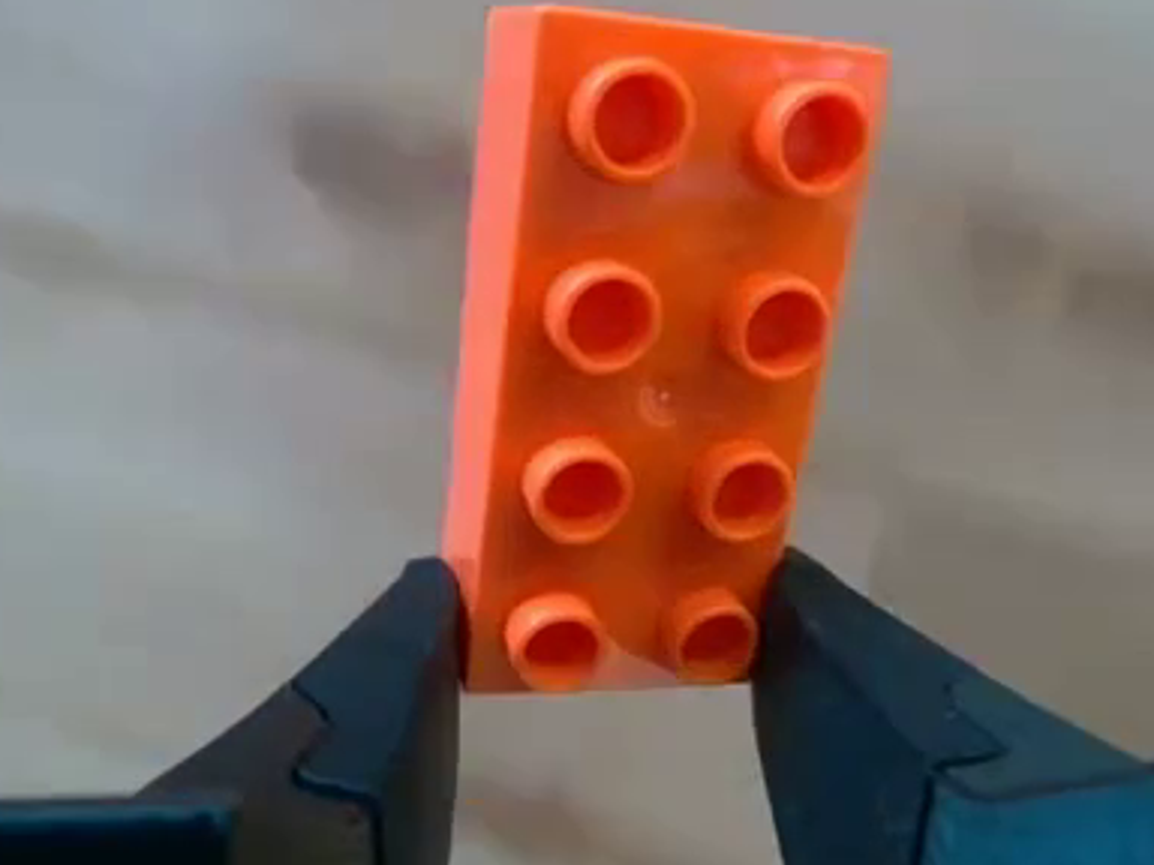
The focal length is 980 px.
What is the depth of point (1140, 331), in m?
0.161
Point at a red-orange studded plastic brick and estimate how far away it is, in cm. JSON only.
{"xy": [674, 136], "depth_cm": 7.8}
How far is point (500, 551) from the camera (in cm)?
8.9
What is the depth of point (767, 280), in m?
0.083
